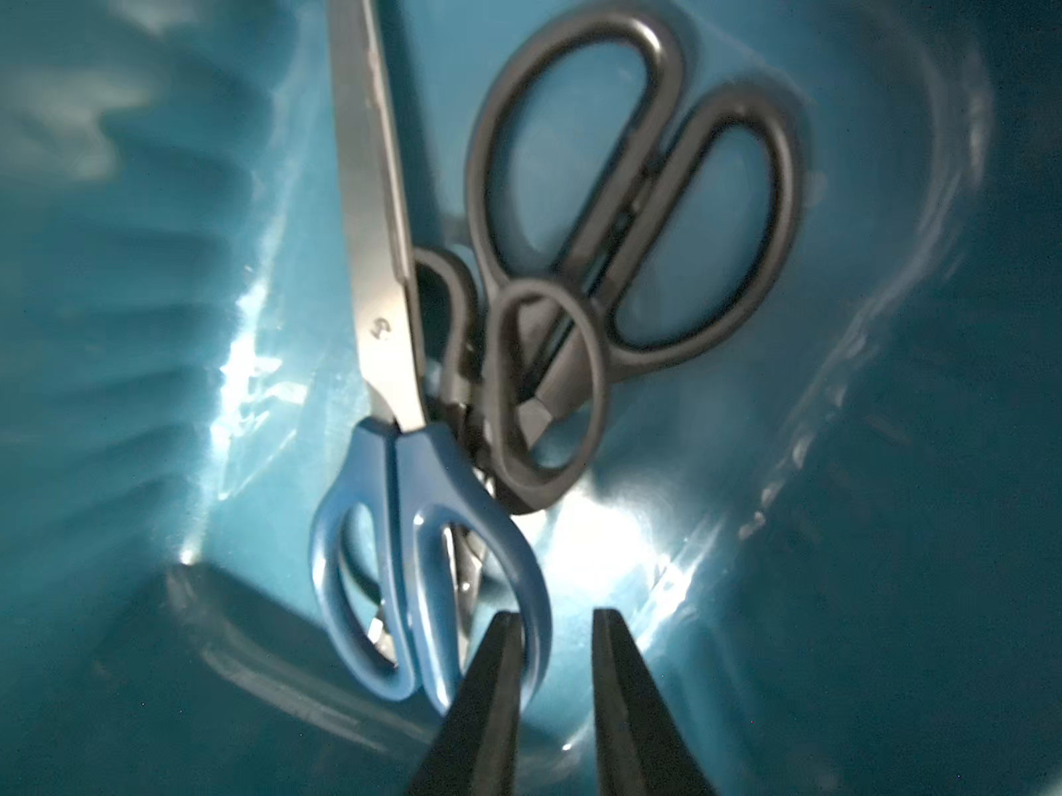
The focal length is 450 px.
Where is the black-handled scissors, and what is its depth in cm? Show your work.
Pixel: (591, 360)
Edge pixels: (474, 129), (691, 357)
Apparent span = sqrt((691 - 474)^2 + (357 - 129)^2) = 315 px
Real span ≈ 6.4 cm
Depth = focal length * real span / apparent span = 450 * 6.4 / 315 = 9.1 cm
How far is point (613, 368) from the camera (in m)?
0.097
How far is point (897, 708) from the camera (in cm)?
8.1
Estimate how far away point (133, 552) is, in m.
0.114
